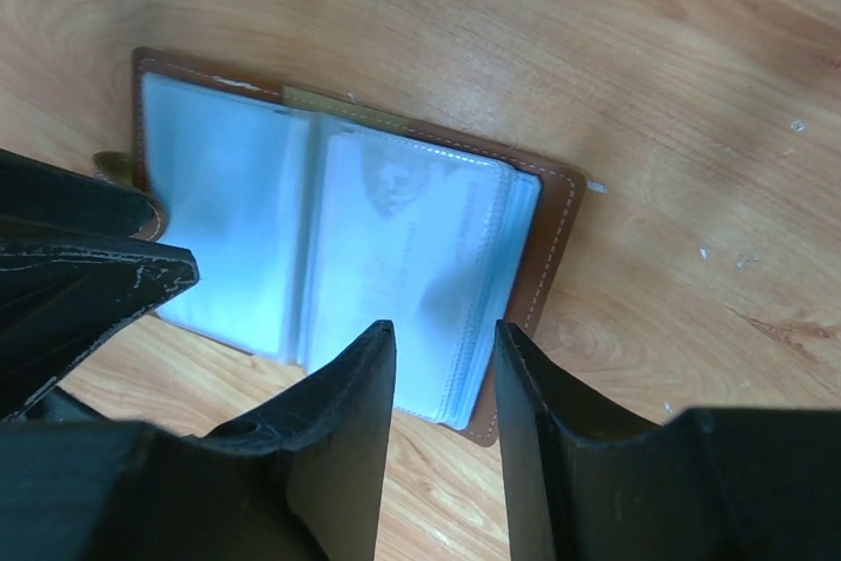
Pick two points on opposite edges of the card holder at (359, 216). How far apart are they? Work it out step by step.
Physical span ≈ 15.8 cm
Opposite edges: (134, 165), (540, 311)
Span in the image = √((540 - 134)² + (311 - 165)²) = 431 px
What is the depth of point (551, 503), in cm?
6.6
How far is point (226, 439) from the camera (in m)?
0.069
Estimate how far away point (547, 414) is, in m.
0.079
